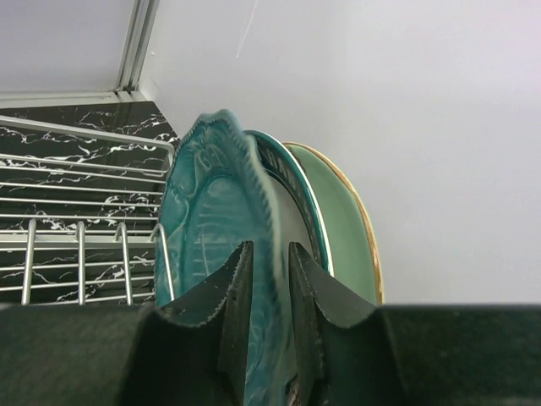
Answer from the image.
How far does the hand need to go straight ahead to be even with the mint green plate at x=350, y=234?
Roughly 18 mm

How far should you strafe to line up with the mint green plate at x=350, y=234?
42 mm to the right

